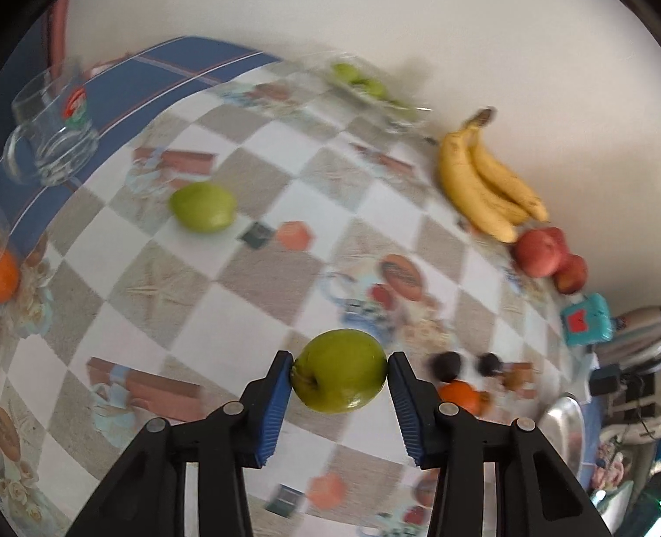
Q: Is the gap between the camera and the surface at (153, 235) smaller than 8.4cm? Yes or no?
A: no
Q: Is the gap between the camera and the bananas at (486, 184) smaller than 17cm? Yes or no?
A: no
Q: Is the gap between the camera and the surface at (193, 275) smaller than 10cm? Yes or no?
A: no
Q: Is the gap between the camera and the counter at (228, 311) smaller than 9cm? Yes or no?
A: no
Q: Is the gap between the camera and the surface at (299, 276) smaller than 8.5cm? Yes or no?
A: no
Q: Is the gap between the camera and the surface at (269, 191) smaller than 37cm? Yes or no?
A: yes
